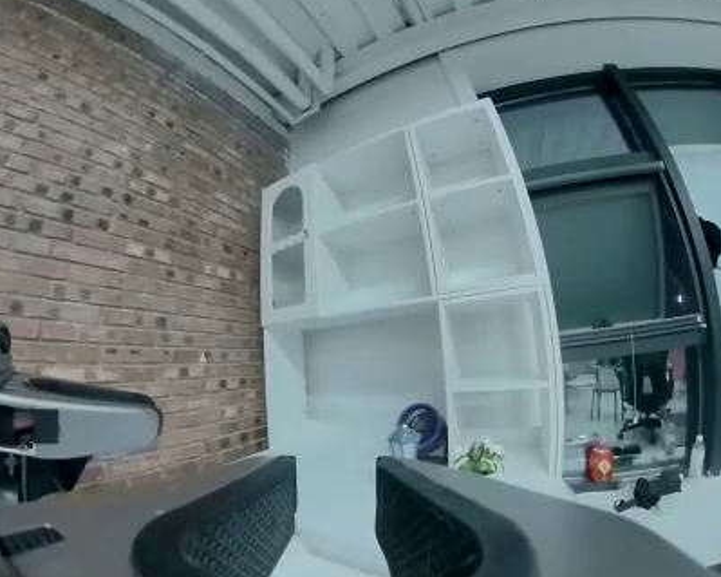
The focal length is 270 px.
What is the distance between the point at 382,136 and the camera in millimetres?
997

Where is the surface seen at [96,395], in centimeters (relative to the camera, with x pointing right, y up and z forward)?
(-14.6, -5.5, 10.4)

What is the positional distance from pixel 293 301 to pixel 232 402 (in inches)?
19.76

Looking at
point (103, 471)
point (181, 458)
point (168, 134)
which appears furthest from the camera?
point (168, 134)

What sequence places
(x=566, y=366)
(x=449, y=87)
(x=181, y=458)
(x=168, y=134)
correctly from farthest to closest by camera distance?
(x=449, y=87) > (x=566, y=366) > (x=168, y=134) > (x=181, y=458)

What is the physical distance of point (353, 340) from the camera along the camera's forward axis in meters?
1.230

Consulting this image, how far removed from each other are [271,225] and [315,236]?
0.257 metres

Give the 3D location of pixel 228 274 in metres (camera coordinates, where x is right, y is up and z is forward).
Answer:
(-0.575, 0.074, 1.121)

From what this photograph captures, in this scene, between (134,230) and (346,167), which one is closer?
(134,230)

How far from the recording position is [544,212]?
52.18 inches

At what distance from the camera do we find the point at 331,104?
5.485ft

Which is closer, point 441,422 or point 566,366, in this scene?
point 441,422

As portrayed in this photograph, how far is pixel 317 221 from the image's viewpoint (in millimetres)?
1061

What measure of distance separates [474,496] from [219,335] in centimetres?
113.6

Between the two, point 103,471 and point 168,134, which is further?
point 168,134

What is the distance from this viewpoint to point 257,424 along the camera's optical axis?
108.0cm

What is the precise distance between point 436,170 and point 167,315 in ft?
3.945

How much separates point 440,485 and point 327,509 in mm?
629

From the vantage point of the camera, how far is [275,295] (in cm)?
109.9

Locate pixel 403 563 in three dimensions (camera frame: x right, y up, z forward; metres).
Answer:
(0.018, -0.094, 0.068)

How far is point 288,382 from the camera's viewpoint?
1.134m

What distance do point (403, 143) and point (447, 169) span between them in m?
0.220

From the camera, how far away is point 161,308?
0.815 meters
